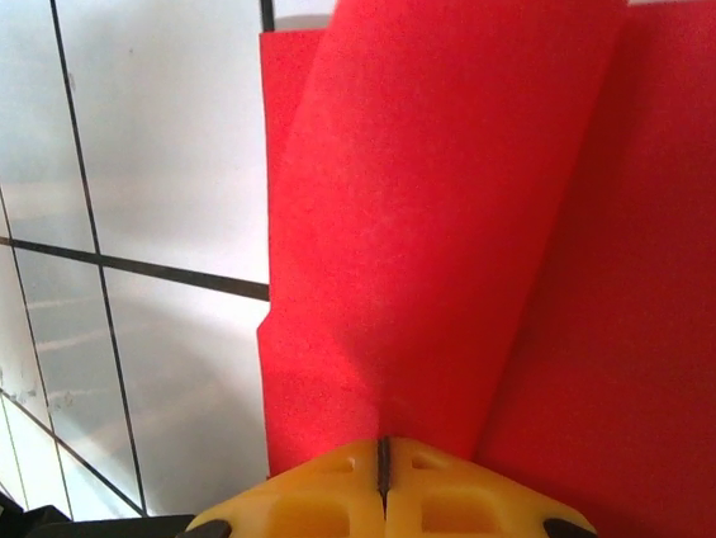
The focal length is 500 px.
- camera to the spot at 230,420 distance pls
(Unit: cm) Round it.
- Maybe 13 cm.
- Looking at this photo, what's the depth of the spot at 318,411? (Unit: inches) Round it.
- Roughly 4 in from the viewpoint.
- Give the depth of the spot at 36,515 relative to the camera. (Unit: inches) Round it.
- Roughly 6 in.
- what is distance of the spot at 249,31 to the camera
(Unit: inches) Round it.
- Looks like 4 in.
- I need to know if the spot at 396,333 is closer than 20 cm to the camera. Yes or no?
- yes
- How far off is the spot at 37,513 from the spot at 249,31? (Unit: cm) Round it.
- About 15 cm apart.
